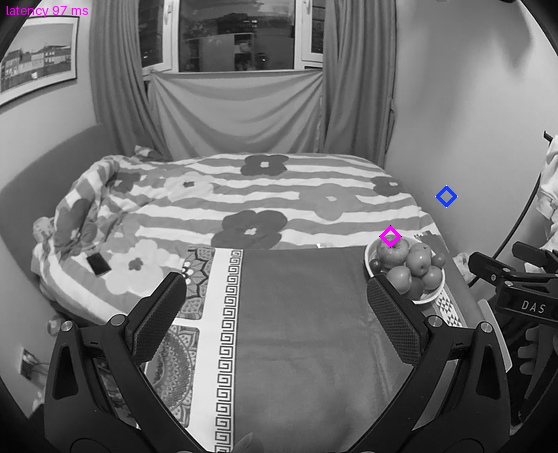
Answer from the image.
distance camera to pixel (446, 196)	0.873 m
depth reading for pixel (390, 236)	0.407 m
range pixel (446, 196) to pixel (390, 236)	0.817 m
